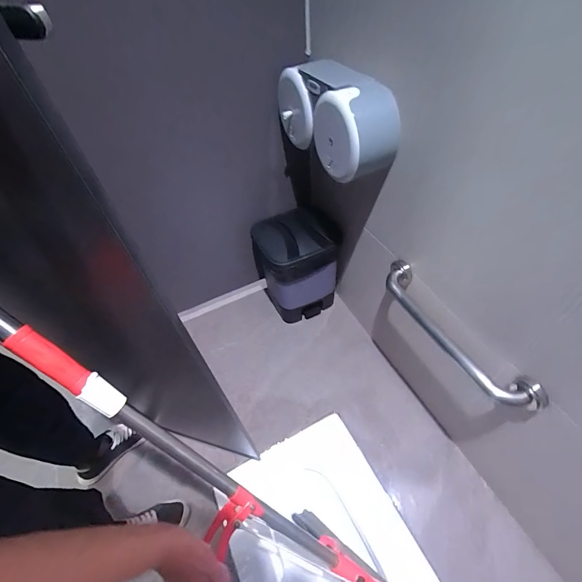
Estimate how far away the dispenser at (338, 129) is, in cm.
79.1
